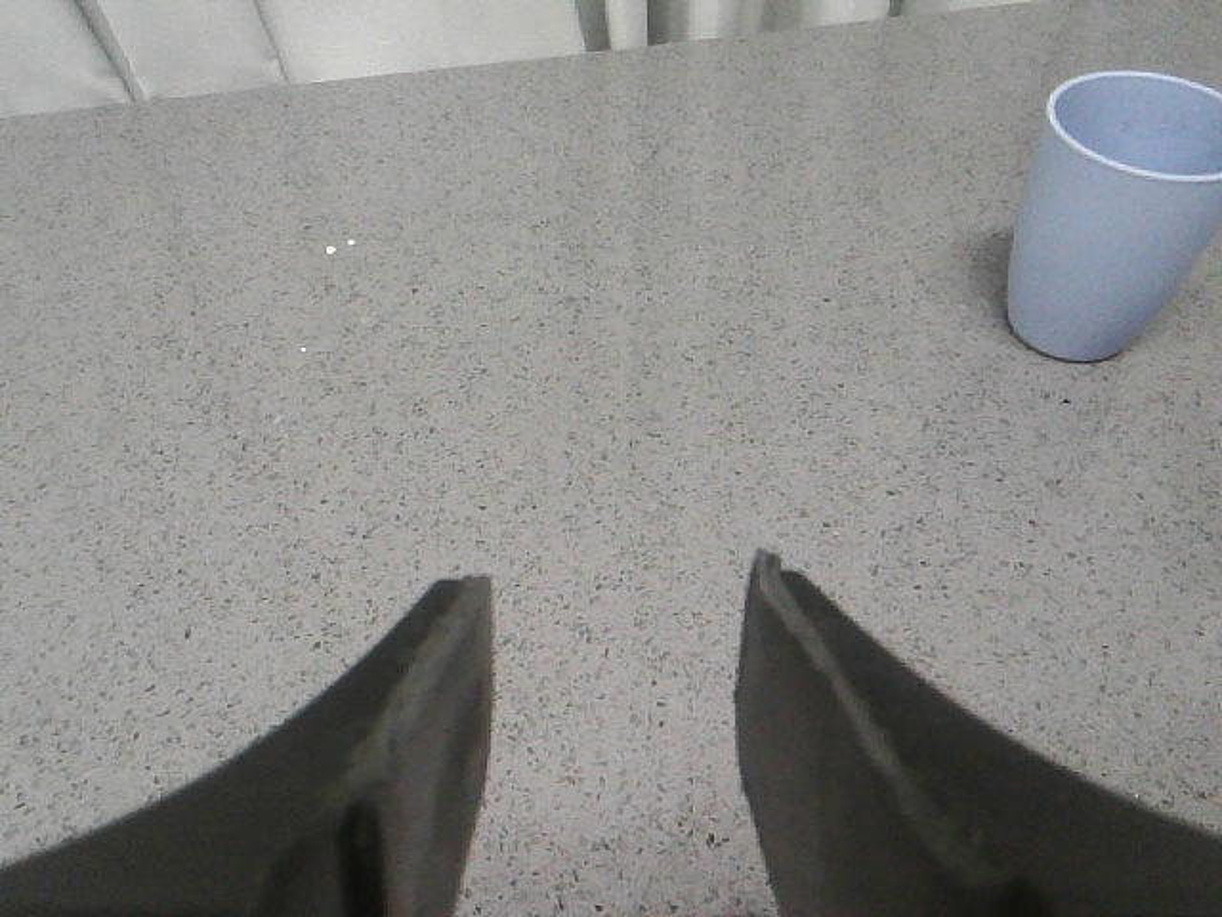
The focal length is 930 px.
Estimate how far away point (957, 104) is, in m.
0.574
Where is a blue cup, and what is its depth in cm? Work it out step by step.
Pixel: (1121, 199)
Edges: (1087, 360), (1153, 73)
Size in pixels = sqrt((1153 - 1087)**2 + (360 - 73)**2) = 294 px
Physical size ~ 12.0 cm
Depth = focal length * physical size / size in pixels = 930 * 12.0 / 294 = 38.0 cm
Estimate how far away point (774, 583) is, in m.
0.110
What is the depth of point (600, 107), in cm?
58.4
